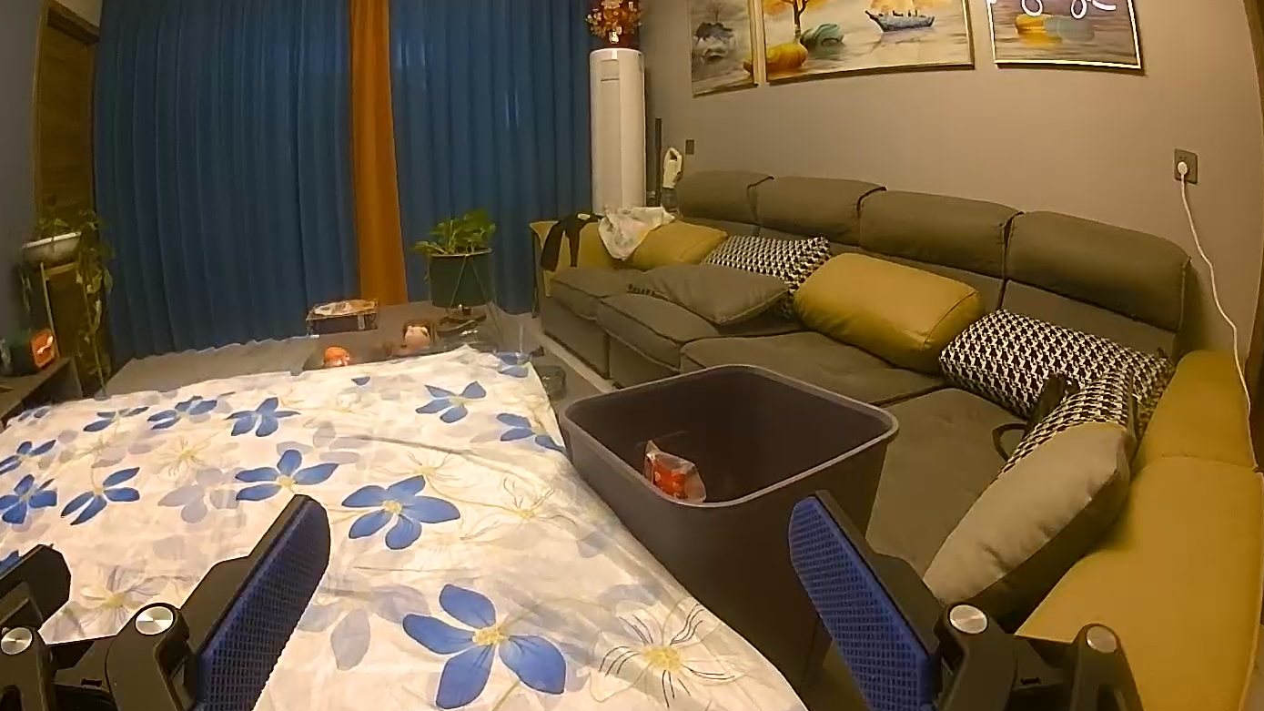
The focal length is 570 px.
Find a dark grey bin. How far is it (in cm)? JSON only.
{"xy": [770, 441], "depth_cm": 55.2}
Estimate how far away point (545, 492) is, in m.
0.47
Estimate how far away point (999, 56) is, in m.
1.28
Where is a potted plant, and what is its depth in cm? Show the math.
Pixel: (461, 280)
Endpoints: (427, 279), (492, 259)
Apparent size = √((492 - 427)² + (279 - 259)²) = 68 px
True size ≈ 19.3 cm
Distance from the camera = focal length · true size / apparent size = 570 · 19.3 / 68 = 161.8 cm
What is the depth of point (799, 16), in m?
2.14
